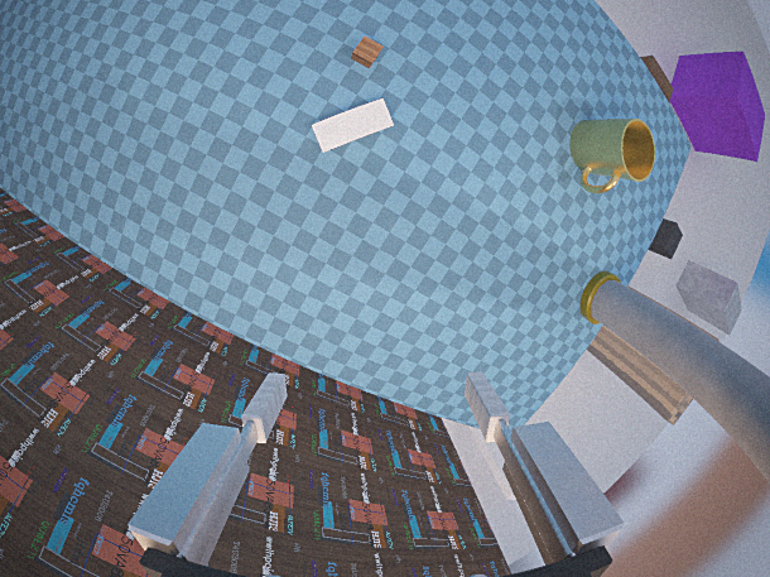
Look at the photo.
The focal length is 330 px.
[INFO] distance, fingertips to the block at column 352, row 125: 10.5in
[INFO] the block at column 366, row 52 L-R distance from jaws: Left by 0.3in
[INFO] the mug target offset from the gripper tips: Right by 10.9in / up by 6.5in / forward by 8.0in
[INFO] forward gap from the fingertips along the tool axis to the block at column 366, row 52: 7.5in
